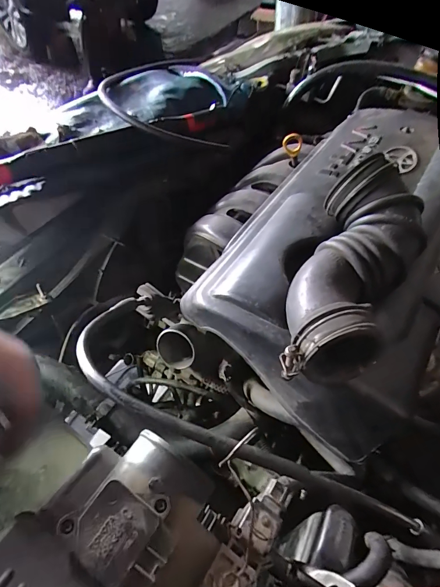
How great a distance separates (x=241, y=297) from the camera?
361 millimetres

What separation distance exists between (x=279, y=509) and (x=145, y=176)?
574 millimetres

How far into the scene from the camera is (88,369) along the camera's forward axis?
0.251 metres

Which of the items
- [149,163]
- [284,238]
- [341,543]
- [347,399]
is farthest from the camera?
[149,163]

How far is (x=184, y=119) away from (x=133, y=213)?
0.229 metres

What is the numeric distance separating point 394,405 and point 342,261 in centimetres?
14.3

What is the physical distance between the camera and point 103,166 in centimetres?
57.8

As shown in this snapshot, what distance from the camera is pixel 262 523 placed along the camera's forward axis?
238 millimetres

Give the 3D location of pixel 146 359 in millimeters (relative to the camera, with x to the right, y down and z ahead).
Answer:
(-118, 106, 538)

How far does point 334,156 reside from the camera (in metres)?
0.566

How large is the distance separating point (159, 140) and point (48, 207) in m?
0.223

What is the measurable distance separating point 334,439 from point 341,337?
16.7cm

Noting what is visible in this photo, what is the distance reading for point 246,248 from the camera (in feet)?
1.406

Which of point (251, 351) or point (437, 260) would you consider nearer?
point (251, 351)

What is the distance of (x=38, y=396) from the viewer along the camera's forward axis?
0.425m

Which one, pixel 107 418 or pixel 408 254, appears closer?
pixel 408 254

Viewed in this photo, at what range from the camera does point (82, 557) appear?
183 millimetres

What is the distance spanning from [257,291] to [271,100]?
26.13 inches

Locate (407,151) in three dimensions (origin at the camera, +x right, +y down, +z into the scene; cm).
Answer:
(29.6, -22.4, 52.8)

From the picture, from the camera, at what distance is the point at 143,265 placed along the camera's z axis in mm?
731

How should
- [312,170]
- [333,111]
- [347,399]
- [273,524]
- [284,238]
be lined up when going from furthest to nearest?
[333,111] > [312,170] > [284,238] > [347,399] > [273,524]

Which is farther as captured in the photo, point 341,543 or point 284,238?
point 284,238

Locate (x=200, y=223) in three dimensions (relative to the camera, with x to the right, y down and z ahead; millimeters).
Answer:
(-32, -115, 549)
